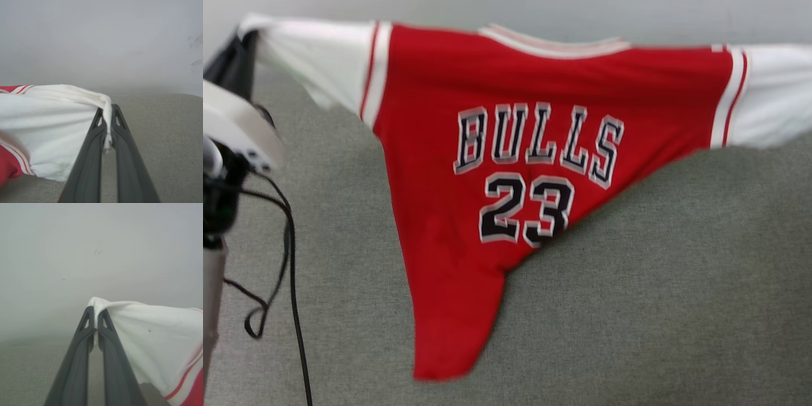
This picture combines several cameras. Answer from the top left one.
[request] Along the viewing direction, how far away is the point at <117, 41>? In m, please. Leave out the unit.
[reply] 0.436
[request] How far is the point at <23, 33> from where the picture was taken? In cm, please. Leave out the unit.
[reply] 42.9
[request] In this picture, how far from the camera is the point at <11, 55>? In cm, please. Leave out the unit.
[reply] 48.9
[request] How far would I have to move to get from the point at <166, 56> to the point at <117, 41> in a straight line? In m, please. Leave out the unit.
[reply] 0.178
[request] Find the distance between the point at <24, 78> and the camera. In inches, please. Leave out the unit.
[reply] 22.1
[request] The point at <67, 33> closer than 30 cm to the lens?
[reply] nope
